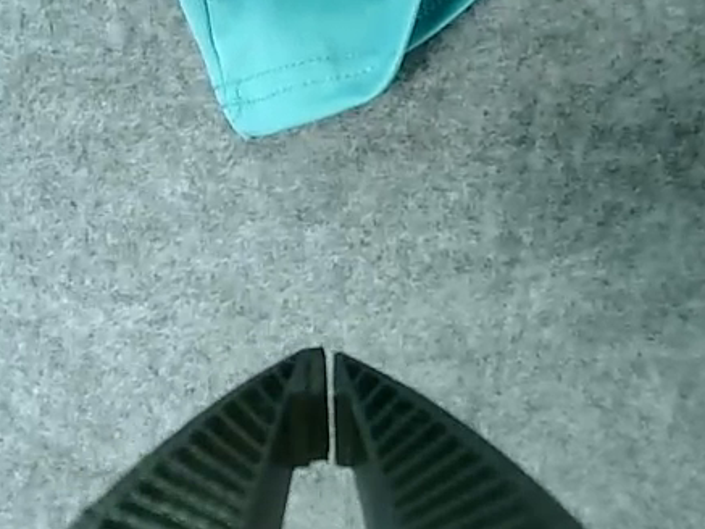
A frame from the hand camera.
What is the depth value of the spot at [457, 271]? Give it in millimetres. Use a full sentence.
Looking through the camera, the spot at [457, 271] is about 217 mm away.
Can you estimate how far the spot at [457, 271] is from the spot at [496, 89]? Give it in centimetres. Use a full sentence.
The spot at [496, 89] and the spot at [457, 271] are 5.5 cm apart.
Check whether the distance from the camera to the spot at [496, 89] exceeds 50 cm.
No.
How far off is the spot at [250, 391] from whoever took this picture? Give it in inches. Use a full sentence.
Seen from the camera, the spot at [250, 391] lies at a depth of 4.7 in.
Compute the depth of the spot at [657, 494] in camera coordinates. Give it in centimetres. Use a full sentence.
The spot at [657, 494] has a depth from the camera of 20.5 cm.
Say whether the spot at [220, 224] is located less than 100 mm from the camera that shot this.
No.
